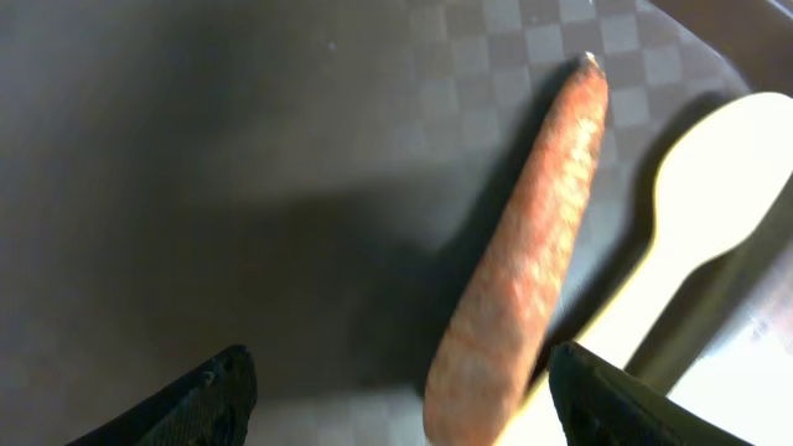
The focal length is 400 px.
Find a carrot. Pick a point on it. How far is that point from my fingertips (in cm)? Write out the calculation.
Where the fingertips would meet: at (395, 366), depth: about 9.5 cm
Carrot: at (486, 357), depth: about 11.4 cm
Forward = object depth - fingertip depth = 11.4 - 9.5 = 1.9 cm
Right of the fingertips: about 2.6 cm
Down from the fingertips: about 0.4 cm
Total distance = sqrt(forward^2 + right^2 + down^2) = sqrt(1.9^2 + 2.6^2 + 0.4^2) = 3.2 cm
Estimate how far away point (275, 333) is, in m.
0.14
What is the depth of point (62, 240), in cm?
14.5
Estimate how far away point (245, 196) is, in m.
0.14
